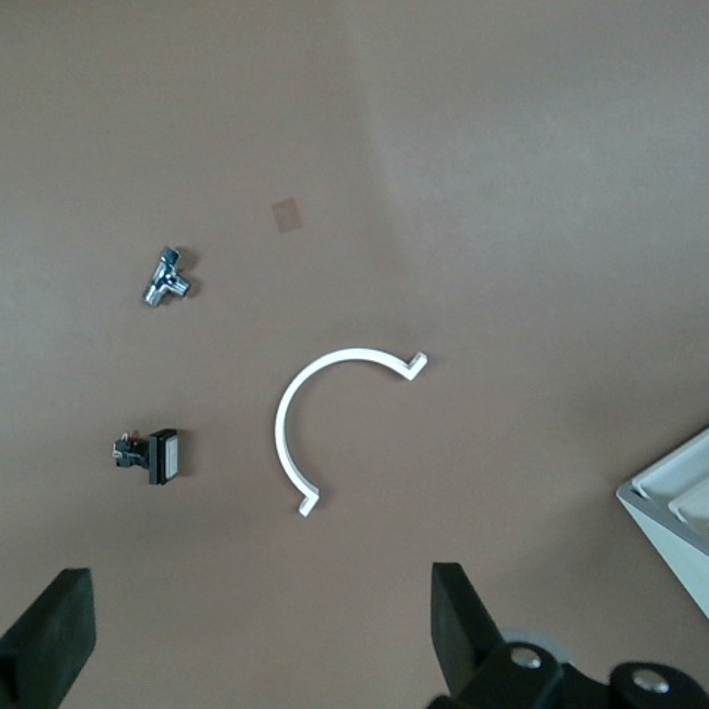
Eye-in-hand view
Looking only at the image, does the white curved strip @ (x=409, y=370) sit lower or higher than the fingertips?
higher
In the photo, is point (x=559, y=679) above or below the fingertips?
below
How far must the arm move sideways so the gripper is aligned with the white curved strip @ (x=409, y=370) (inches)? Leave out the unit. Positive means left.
-4.5
